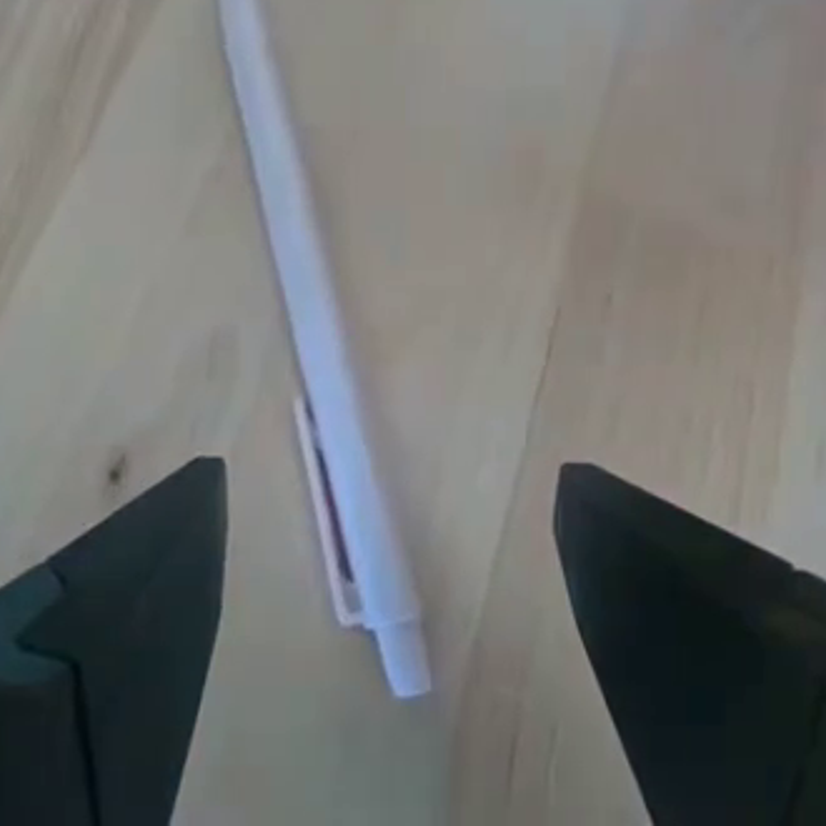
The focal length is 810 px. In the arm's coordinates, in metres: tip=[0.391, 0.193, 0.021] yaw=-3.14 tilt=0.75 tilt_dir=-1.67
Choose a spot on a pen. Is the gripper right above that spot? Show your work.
Pen: pixel (366, 564)
Where the gripper would land: (373, 539)
Gap right in the image ≈ -0.001 m
Gap up in the image ≈ -0.004 m
Image right, in the arm's axes = (cos(yaw), sin(yaw)) = (cos(-3.14), sin(-3.14)) = (-1.000, -0.002)
Image up, in the arm's axes = (-sin(yaw), cos(yaw)) = (0.002, -1.000)
Move = gap right × image right + gap up × image up = -0.001 × (-1.000, -0.002) + (-0.004) × (0.002, -1.000) = (0.001, 0.004) m
Goal = tip + move = (0.391, 0.193) + (0.001, 0.004) = (0.392, 0.197) m
Length of the move = √(0.001² + 0.004²) = 0.004 m
Lined up (within 0.02 m)? 0.004 < 0.02, so yes
